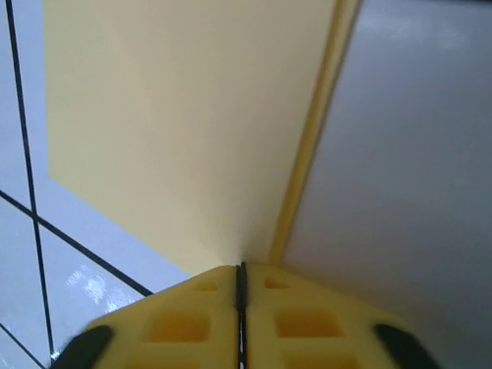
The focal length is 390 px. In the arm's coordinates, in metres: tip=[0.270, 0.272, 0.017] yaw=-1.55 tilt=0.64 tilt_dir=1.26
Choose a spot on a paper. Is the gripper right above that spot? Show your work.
Paper: at (186, 79)
Going straight down, the gripper lands at: (255, 273)
Error right in the picture ≈ -0.018 m
Error up in the picture ≈ 0.047 m
Picture right, in the arm's axes = (cos(yaw), sin(yaw)) = (cos(-1.55), sin(-1.55)) = (0.021, -1.000)
Picture up, in the arm's axes = (-sin(yaw), cos(yaw)) = (1.000, 0.021)
Move = error right × picture right + error up × picture up = -0.018 × (0.021, -1.000) + 0.047 × (1.000, 0.021) = (0.047, 0.019) m
New position = tip + move = (0.270, 0.272) + (0.047, 0.019) = (0.317, 0.291) m
Distance to move = √(0.047² + 0.019²) = 0.051 m
Lined up (within 0.02 m)? 0.051 ≥ 0.02, so no
